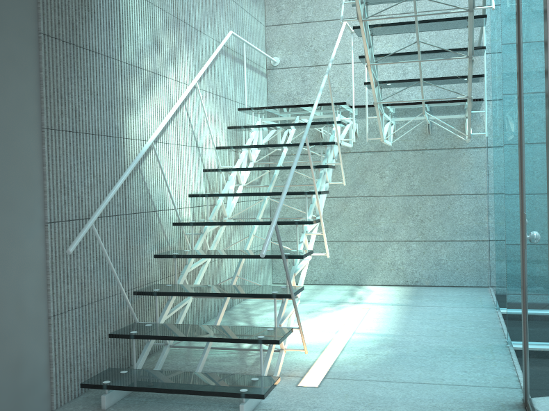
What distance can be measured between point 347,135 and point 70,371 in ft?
11.3

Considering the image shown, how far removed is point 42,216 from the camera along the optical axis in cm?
266

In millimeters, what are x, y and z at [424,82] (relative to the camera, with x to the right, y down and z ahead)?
(1035, -853, 4205)

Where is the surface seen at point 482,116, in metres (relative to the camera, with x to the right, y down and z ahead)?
(1.79, -0.77, 5.23)

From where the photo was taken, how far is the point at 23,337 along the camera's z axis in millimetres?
2542

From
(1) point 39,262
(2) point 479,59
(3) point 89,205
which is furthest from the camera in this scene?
(2) point 479,59

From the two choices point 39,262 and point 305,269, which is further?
point 305,269

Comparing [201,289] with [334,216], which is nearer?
[201,289]

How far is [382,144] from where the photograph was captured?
5478mm

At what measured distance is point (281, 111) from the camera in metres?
4.78

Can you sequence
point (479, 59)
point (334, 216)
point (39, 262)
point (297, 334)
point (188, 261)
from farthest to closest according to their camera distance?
point (334, 216) → point (479, 59) → point (297, 334) → point (188, 261) → point (39, 262)

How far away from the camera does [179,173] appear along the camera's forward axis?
3924 millimetres

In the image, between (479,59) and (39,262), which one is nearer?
(39,262)

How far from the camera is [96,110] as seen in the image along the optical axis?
3033 millimetres

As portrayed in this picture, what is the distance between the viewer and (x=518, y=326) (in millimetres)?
2805

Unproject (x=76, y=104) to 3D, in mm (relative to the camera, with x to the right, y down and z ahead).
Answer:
(-915, -468, 2877)

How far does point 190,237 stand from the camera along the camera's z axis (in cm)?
406

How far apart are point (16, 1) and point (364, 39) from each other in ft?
6.55

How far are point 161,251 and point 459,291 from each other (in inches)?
105

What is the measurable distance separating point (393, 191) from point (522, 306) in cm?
299

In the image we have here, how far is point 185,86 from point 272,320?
1.70m

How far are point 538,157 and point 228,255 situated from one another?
5.65 ft

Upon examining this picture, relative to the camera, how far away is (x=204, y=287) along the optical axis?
3182 millimetres
